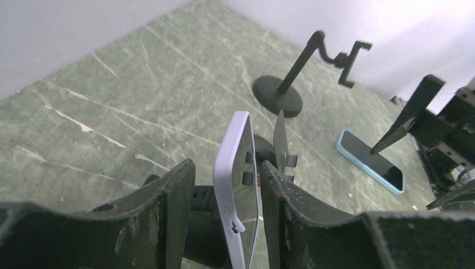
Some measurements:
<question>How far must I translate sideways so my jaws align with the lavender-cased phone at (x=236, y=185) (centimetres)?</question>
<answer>0.6 to the right</answer>
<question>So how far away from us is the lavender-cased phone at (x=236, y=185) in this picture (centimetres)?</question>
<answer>15.5</answer>
